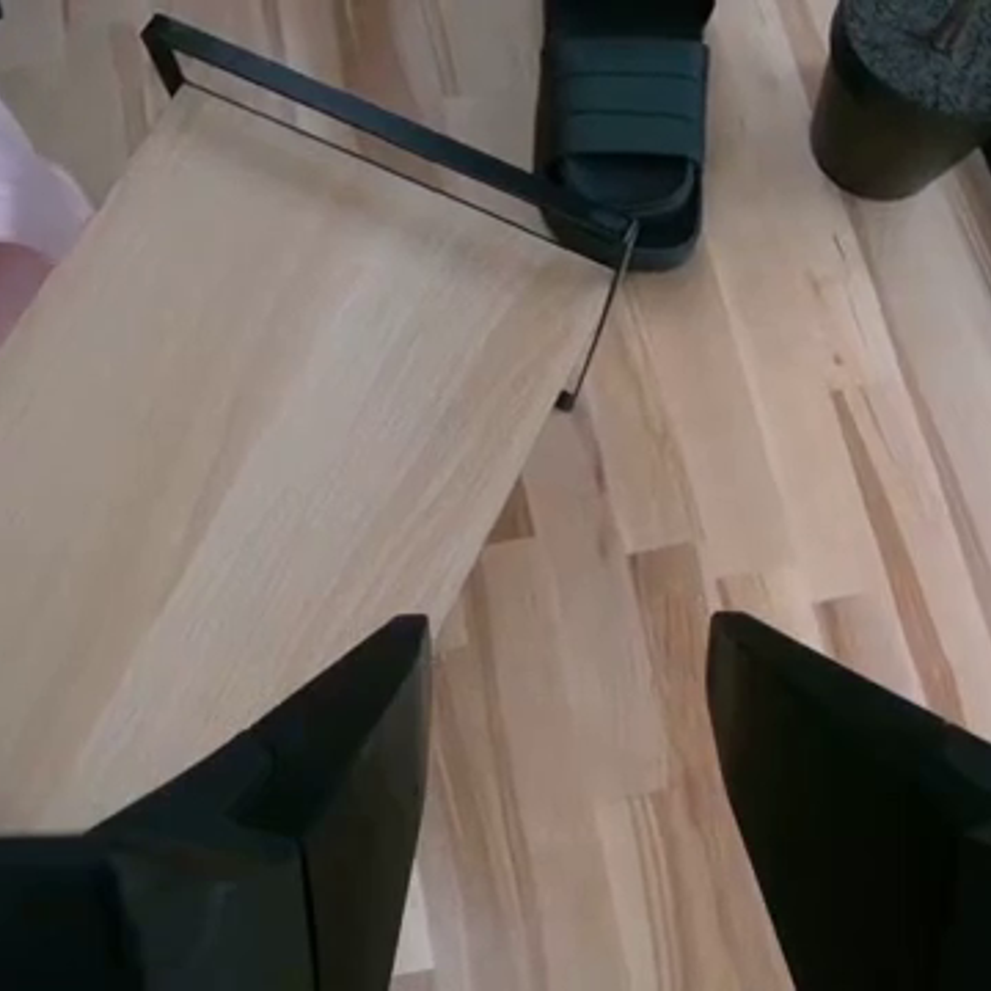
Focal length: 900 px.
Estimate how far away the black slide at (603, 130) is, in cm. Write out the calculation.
Physical size ~ 9.2 cm
Opposite edges: (536, 127), (704, 136)
Size in pixels = sqrt((704 - 536)**2 + (136 - 127)**2) = 168 px
Distance from the camera = focal length * physical size / size in pixels = 900 * 9.2 / 168 = 49.3 cm
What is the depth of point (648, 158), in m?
0.48
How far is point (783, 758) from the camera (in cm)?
8.4
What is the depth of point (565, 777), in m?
0.44
